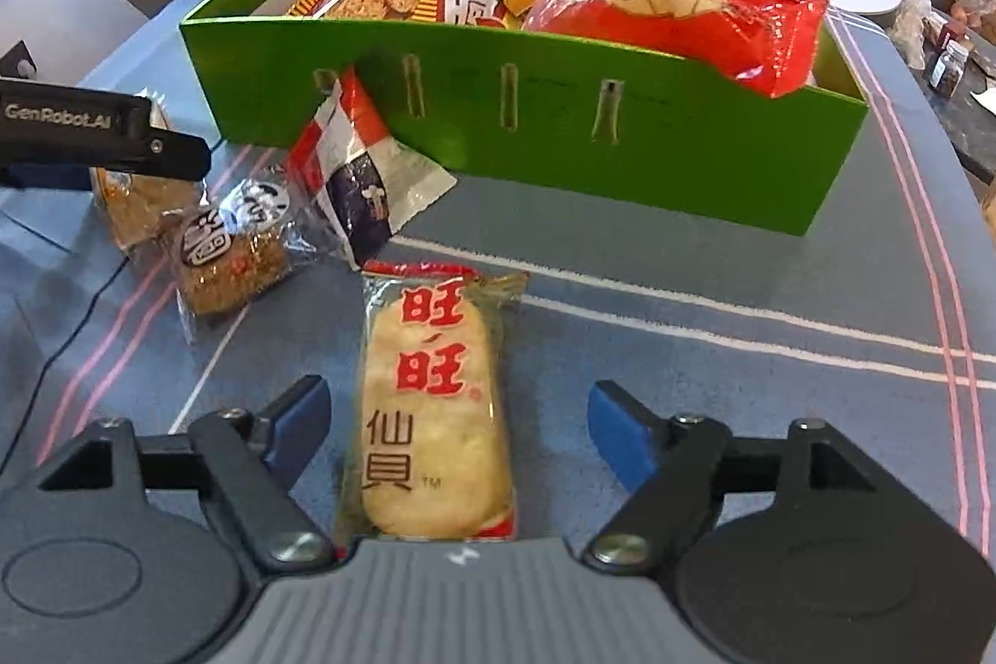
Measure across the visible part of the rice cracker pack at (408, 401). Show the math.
Physical span ≈ 3.6 cm
Edges: (357, 399), (501, 406)
Apparent span = sqrt((501 - 357)^2 + (406 - 399)^2) = 144 px
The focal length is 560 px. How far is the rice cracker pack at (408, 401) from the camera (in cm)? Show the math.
Depth = focal length * physical span / apparent span = 560 * 3.6 / 144 = 14.0 cm
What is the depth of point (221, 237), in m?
0.185
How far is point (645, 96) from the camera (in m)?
0.177
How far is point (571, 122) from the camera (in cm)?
19.5
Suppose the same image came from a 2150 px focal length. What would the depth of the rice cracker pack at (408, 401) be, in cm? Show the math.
Depth = focal length * physical span / apparent span = 2150 * 3.6 / 144 = 53.8 cm
